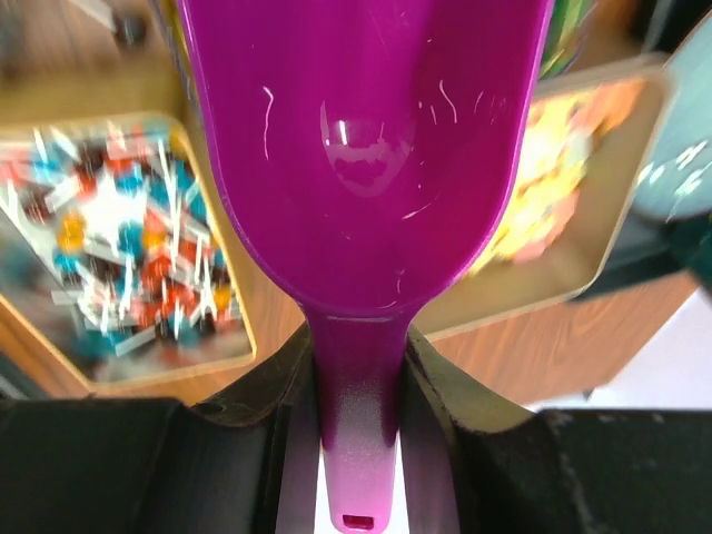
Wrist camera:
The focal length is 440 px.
Operator: Judging from the image, how far is point (42, 70) from the empty purple scoop at (362, 146)?
Robot: Roughly 8 in.
Operator: need distance point (385, 473) to point (675, 134)
Robot: Roughly 13 in.
Operator: Is point (675, 134) more distant from the camera than 5 in?
Robot: Yes.
Operator: What's the camera's distance to the empty purple scoop at (362, 146)?
Robot: Roughly 3 in.
Operator: Determine whether point (514, 172) or point (42, 70) is closer to the camera.
Robot: Point (514, 172).
